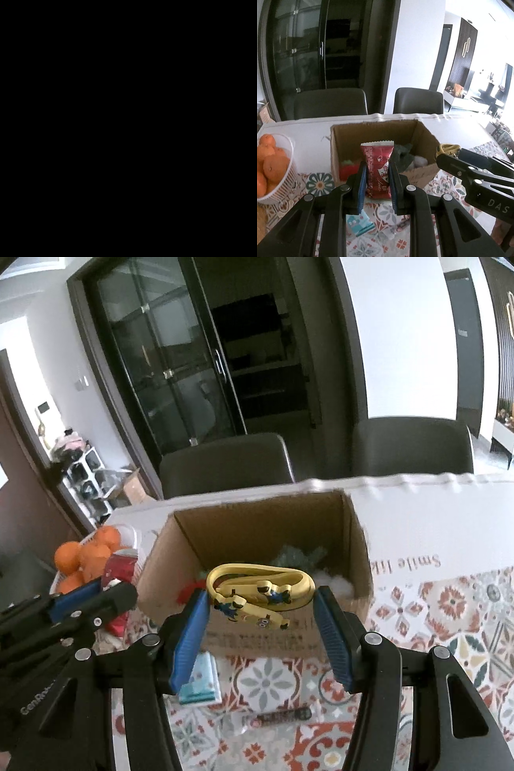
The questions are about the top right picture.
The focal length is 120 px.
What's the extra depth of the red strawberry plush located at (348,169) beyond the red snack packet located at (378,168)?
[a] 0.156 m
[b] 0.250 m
a
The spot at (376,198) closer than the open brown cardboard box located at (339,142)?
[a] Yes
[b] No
a
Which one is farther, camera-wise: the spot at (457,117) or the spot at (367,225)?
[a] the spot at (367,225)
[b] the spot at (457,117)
b
